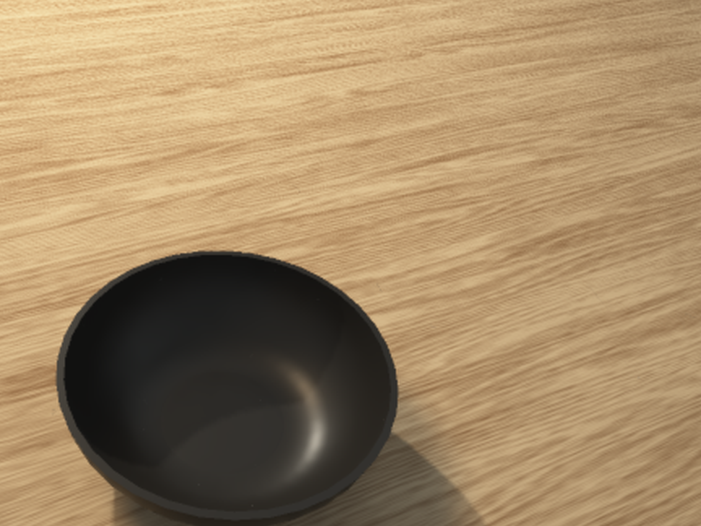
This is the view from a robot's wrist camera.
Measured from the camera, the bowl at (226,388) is 33.9 centimeters away.
